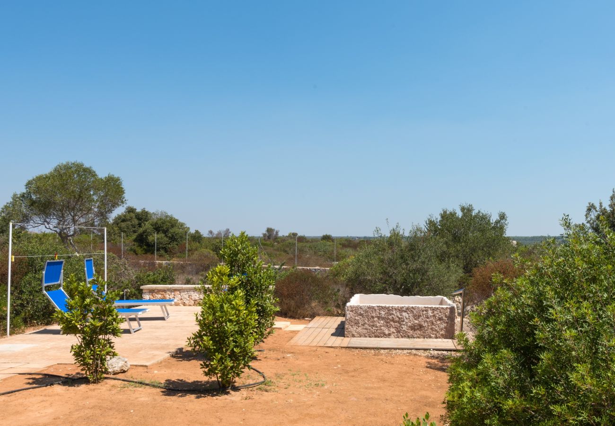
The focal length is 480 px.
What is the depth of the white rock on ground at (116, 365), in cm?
612.5
